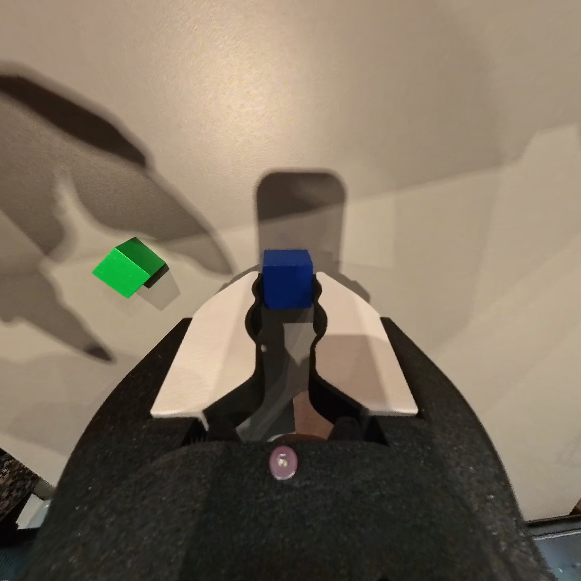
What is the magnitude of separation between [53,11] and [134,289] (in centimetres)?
11.1

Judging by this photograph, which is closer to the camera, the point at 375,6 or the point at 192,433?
the point at 192,433

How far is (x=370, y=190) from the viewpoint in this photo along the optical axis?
13.0cm

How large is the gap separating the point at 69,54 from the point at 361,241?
0.502ft

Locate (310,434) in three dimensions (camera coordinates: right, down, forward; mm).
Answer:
(14, 98, 166)

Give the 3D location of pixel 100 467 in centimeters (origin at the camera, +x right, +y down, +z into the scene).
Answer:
(-4.1, 3.8, 5.2)

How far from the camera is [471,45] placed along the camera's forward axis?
105 mm

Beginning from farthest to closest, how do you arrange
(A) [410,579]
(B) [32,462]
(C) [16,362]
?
1. (B) [32,462]
2. (C) [16,362]
3. (A) [410,579]

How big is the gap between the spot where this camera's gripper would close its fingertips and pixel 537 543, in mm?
536

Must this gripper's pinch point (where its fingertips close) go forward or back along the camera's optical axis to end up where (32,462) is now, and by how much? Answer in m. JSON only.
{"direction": "forward", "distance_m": 0.073}

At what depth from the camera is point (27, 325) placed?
0.505 feet

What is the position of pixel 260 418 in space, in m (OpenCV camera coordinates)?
(-0.025, 0.110, 0.210)

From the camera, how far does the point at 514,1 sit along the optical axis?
0.099 m

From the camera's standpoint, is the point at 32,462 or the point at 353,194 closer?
the point at 353,194

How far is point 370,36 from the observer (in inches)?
4.00

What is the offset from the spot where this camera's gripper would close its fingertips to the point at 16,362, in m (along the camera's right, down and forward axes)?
(-0.185, 0.058, 0.022)

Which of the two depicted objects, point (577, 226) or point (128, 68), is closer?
point (128, 68)

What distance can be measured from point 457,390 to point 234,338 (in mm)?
69

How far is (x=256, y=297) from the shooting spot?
10.6 centimetres

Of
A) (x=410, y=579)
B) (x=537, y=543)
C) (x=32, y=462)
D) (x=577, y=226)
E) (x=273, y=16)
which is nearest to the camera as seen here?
(x=410, y=579)

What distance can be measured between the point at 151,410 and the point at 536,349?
262 millimetres

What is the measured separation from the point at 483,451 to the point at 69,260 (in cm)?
19.4

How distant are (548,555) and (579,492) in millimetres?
147

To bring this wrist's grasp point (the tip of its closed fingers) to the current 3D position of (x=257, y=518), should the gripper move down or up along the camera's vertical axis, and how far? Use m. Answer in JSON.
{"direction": "down", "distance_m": 0.048}

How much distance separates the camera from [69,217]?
12.7cm

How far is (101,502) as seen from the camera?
0.047m

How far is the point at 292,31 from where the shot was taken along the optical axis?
0.326 feet
